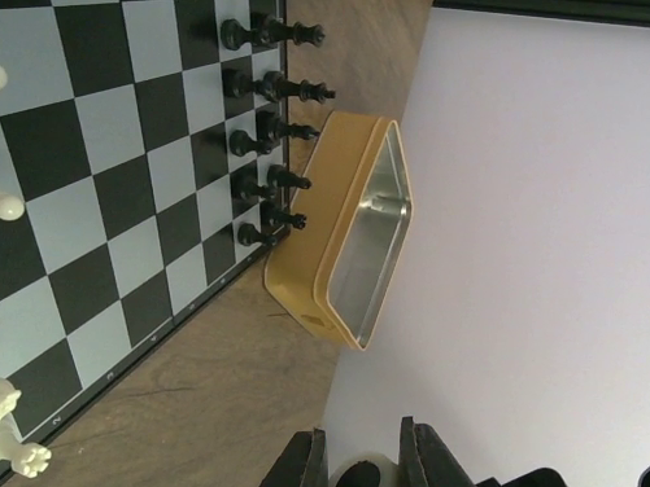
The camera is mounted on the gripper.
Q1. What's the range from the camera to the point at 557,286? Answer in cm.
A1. Around 63.8 cm.

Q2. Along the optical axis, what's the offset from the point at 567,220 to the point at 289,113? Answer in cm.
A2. Around -24.7 cm.

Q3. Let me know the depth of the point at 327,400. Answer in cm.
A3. Around 71.4 cm.

